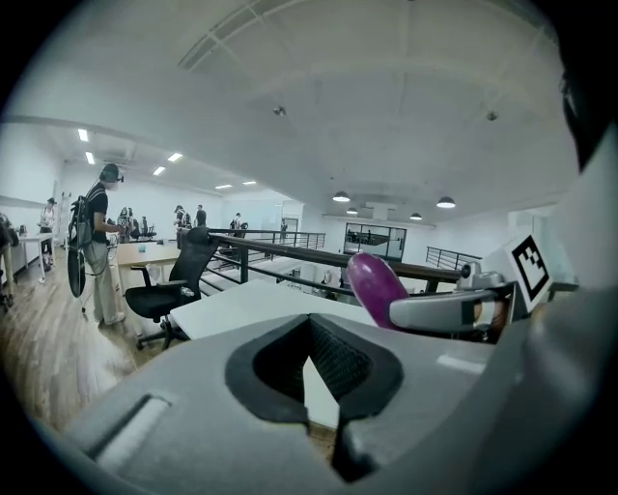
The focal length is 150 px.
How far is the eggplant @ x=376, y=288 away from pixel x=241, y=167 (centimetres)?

approx. 345.0 centimetres

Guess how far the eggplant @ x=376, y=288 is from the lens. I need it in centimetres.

approx. 13.7 centimetres

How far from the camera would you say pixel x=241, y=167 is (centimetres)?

approx. 273.4 centimetres

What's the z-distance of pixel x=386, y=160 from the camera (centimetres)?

approx. 348.9 centimetres

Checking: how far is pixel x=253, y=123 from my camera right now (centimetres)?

approx. 237.0 centimetres

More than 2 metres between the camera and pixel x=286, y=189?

yes

